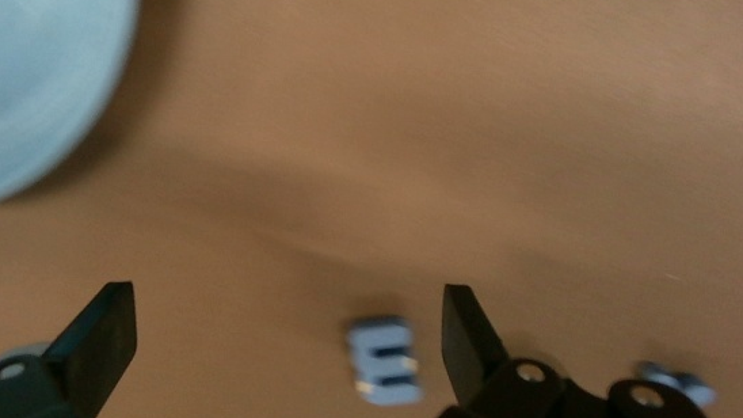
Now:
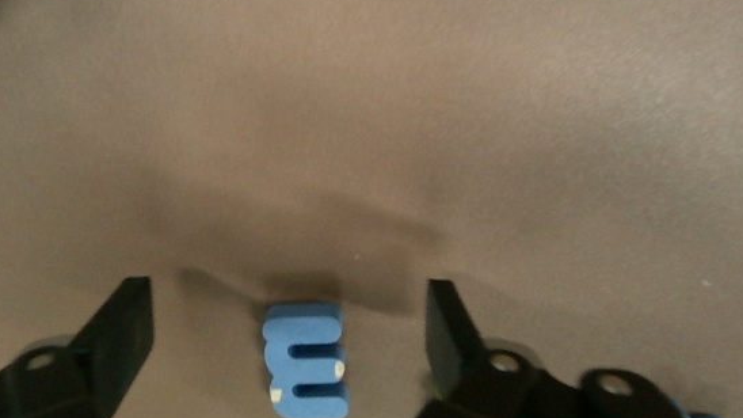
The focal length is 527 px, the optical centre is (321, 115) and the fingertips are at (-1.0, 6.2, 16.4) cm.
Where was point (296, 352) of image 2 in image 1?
[377, 354]
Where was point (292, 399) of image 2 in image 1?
[377, 389]
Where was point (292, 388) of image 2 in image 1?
[376, 381]
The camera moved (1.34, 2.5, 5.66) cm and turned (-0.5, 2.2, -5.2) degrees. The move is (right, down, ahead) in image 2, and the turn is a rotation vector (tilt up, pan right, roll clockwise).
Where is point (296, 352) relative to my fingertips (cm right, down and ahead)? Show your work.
Same point in image 1: (377, 354)
Lens distortion: small
Corrected for the turn = (377, 354) rotated by (0.5, -2.2, 5.2) degrees = (335, 351)
Shift in x = 335 - 296 = 39 px
Pixels from centre = 335 - 321 = 14 px
Depth = (focal length × move right - pixels from centre × move ahead) / shift = (527 × 1.34 - 14 × 5.66) / 39 = (706.18 - 79.24) / 39 = 626.94 / 39 = 16.1 cm
Right of the camera = (x - centre x) × depth / focal length = (296 - 321) × 16.1 / 527 = -0.8 cm
Down from the camera = (y - centre y) × depth / focal length = (352 - 115) × 16.1 / 527 = 7.2 cm
Offset = (right, down, depth) - fingertips = (-0.8, 7.2, 16.1) - (-1.0, 6.2, 16.4) = (0.2, 1.0, -0.3) cm
Between the fingers? maybe
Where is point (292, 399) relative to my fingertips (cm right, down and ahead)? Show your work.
Same point in image 1: (377, 389)
Lens distortion: small
Corrected for the turn = (377, 389) rotated by (0.5, -2.2, 5.2) degrees = (332, 386)
Shift in x = 332 - 292 = 40 px
Pixels from centre = 332 - 321 = 11 px
Depth = (focal length × move right - pixels from centre × move ahead) / shift = (527 × 1.34 - 11 × 5.66) / 40 = (706.18 - 62.26) / 40 = 643.92 / 40 = 16.1 cm
Right of the camera = (x - centre x) × depth / focal length = (292 - 321) × 16.1 / 527 = -0.9 cm
Down from the camera = (y - centre y) × depth / focal length = (399 - 115) × 16.1 / 527 = 8.7 cm
Offset = (right, down, depth) - fingertips = (-0.9, 8.7, 16.1) - (-1.0, 6.2, 16.4) = (0.1, 2.5, -0.3) cm
Between the fingers? no
